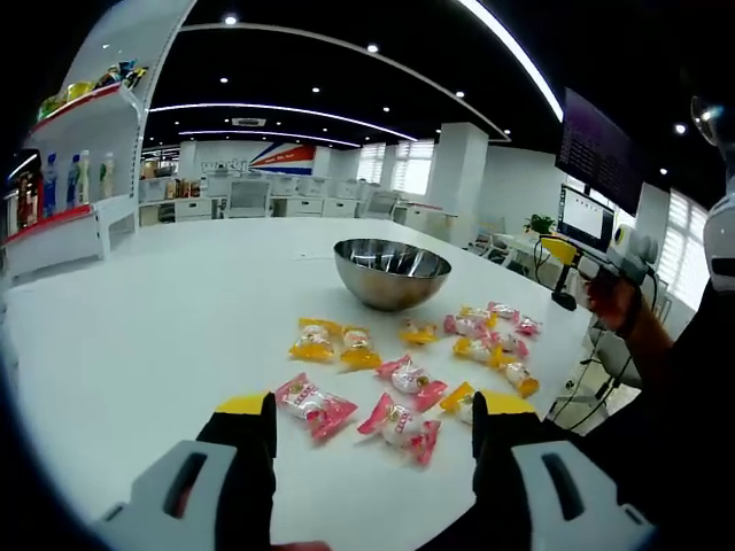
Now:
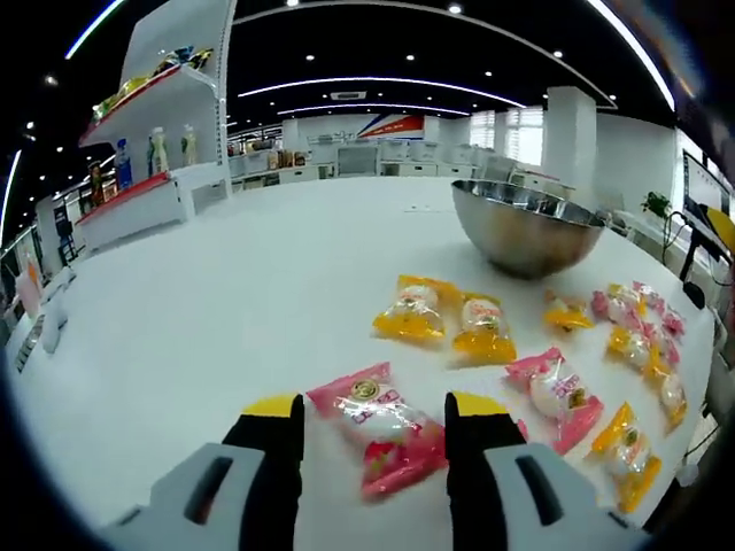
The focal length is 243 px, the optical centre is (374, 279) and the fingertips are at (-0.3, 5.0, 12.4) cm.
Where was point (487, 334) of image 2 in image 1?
[360, 351]
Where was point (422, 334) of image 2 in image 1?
[320, 355]
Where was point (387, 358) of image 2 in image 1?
[303, 370]
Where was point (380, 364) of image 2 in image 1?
[300, 373]
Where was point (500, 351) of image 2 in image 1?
[370, 360]
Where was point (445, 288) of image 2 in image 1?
[331, 325]
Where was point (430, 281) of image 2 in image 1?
[321, 322]
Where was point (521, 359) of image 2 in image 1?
[385, 364]
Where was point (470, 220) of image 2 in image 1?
[348, 277]
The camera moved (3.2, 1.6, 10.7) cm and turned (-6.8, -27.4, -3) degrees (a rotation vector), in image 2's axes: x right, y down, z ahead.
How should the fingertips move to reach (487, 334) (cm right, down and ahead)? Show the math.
Same point in image 1: (360, 351)
Lens distortion: small
Without the rotation = (360, 351) rotated by (6.8, 27.4, 3) degrees = (478, 327)
Disparity in x = 478 - 487 = -9 px, too small to triangulate
Estimated depth ≈ 15.1 cm
Right of the camera ≈ 7.7 cm
Down from the camera ≈ 3.8 cm
From the fingertips = (right, down, depth) - fingertips = (7.7, 3.8, 15.1) - (-0.3, 5.0, 12.4) = (8.0, -1.2, 2.7) cm
Is that point where the fingertips would close? no
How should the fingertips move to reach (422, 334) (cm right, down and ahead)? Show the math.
Same point in image 1: (320, 355)
Lens distortion: too large to triangulate
Estimated depth ≈ 16.7 cm
Right of the camera ≈ 3.4 cm
Down from the camera ≈ 3.9 cm
From the fingertips = (right, down, depth) - fingertips = (3.4, 3.9, 16.7) - (-0.3, 5.0, 12.4) = (3.7, -1.1, 4.3) cm
Is that point where the fingertips would close? no
